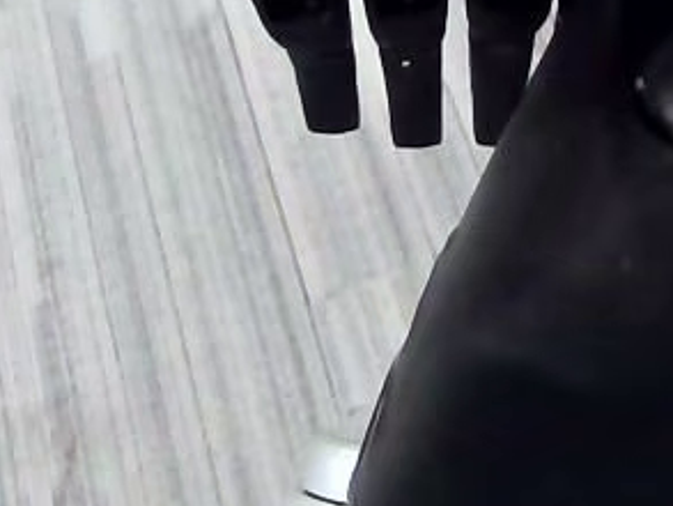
Question: Give me the direct distance from pixel (x=53, y=14) to pixel (x=370, y=3). Use cm. Reply in plain English.
Answer: The segment joining pixel (x=53, y=14) and pixel (x=370, y=3) has a length of 78.0 centimeters.

Question: Let me know the depth of pixel (x=370, y=3). Use cm. Reply in plain English.
Answer: From the viewpoint of this photo, pixel (x=370, y=3) is 9.7 centimeters away.

Question: Measure how far pixel (x=529, y=389) and pixel (x=605, y=65) are from each other. Use cm. Reply in plain English.
Answer: distance from pixel (x=529, y=389) to pixel (x=605, y=65) is roughly 3.8 centimeters

Question: 170 centimeters: is pixel (x=5, y=109) farther than that from the camera? True or false?
Answer: False.

Question: What's the distance from my viewpoint to pixel (x=529, y=389), in cm? Reply in plain English.
Answer: The z-distance from the camera to pixel (x=529, y=389) is 7.8 centimeters.

Question: I want to know how far pixel (x=53, y=14) is from the camera. Use cm. Reply in plain English.
Answer: Measured from the camera, pixel (x=53, y=14) is 78.3 centimeters away.

Question: Is pixel (x=605, y=65) at less than 11 centimeters from the camera? True or false?
Answer: True.

Question: Give me the range from the camera to pixel (x=414, y=60). Use cm. Reply in plain English.
Answer: Looking through the camera, pixel (x=414, y=60) is about 11.7 centimeters away.

